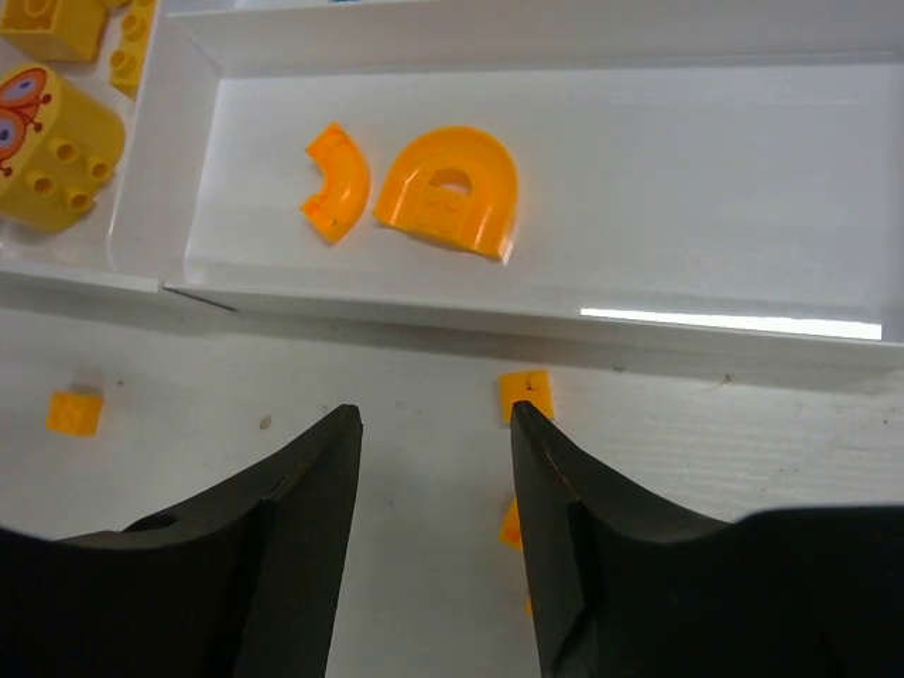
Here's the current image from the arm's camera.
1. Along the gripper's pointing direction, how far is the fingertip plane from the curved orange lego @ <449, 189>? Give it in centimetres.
about 8.9 cm
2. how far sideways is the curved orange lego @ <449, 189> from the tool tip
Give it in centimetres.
0.4 cm to the right
